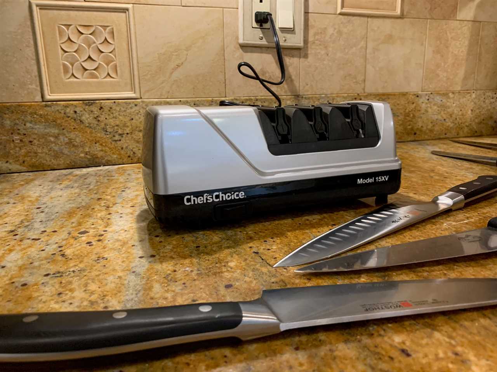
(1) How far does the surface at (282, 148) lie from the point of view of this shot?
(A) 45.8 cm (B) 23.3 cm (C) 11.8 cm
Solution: A
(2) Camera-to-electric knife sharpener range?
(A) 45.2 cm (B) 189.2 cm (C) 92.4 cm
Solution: A
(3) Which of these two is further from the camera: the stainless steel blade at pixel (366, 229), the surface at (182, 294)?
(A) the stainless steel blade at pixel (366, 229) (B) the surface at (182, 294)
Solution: A
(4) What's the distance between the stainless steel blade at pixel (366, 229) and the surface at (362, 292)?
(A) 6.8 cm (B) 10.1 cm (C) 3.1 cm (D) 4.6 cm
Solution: B
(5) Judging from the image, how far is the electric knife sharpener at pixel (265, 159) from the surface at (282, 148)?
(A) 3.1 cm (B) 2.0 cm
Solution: B
